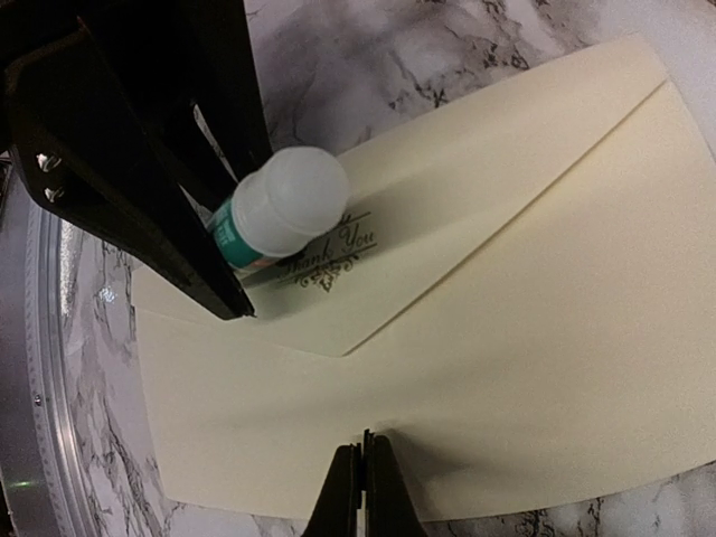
Prompt: Checking: how far is the spot at [120, 395] from my camera right now? Tell me briefly.
Response: Approximately 6.6 in.

Prompt: Which of the spot at [67, 426] and the spot at [297, 376] is the camera farther from? Tell me briefly.
Response: Farther: the spot at [67, 426]

Prompt: How far away from the viewer does the spot at [187, 250] sit? Tell me briefly.
Response: Close to 3.2 in.

Prompt: How far does the spot at [254, 413] lie from the point of view of this shot? Tell me briefly.
Response: 4.7 in from the camera.

Prompt: How far away does the spot at [449, 125] sit from the point where this was shot? Tell me briefly.
Response: Looks like 3.9 in.

Prompt: How far away does the spot at [333, 86] sit from the point where this was shot? Tell me briefly.
Response: Somewhere near 4.8 in.

